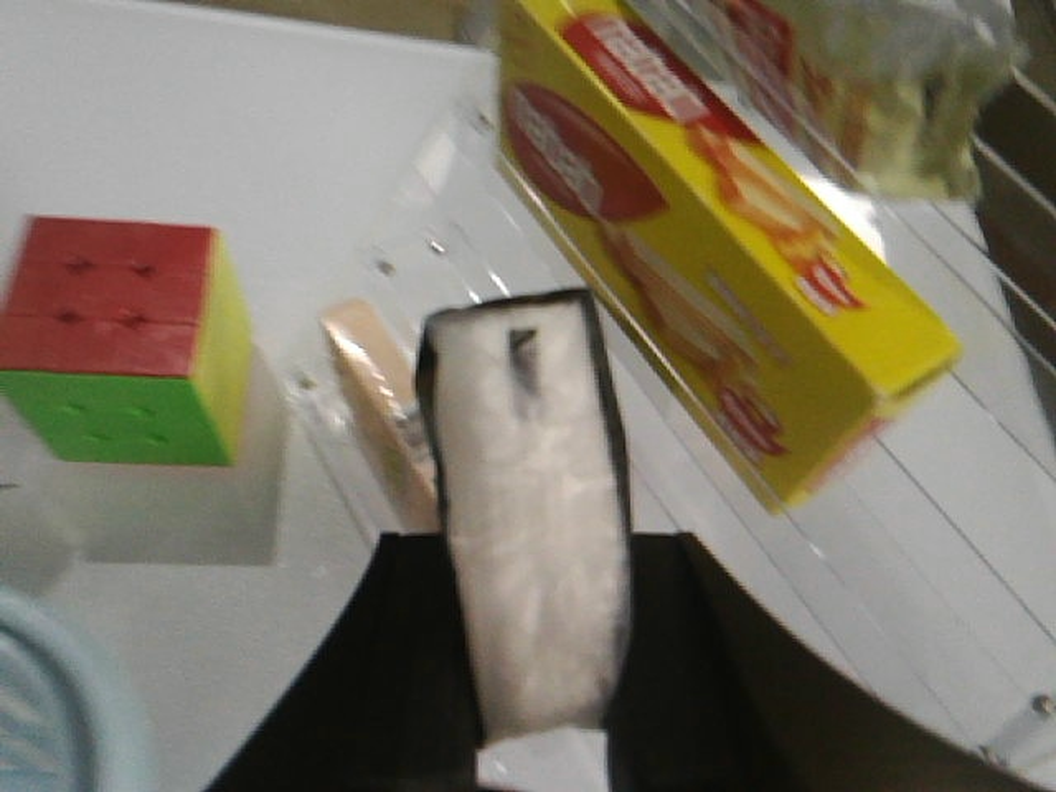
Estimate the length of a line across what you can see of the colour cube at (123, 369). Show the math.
Physical size ≈ 12.1 cm
Opposite edges: (119, 461), (130, 222)
Size in the image = √((130 - 119)² + (461 - 222)²) = 239 px
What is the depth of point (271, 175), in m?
0.539
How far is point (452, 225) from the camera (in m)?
0.537
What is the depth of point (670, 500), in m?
0.457
